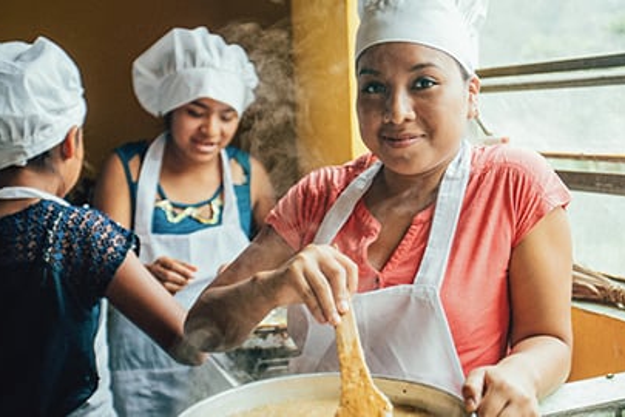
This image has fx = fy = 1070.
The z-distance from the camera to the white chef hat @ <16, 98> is 1.92 meters.
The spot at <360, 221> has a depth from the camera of 1.99 meters.
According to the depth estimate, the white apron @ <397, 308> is 1.90 meters from the camera.
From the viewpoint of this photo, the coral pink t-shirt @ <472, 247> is 1.88 meters away.
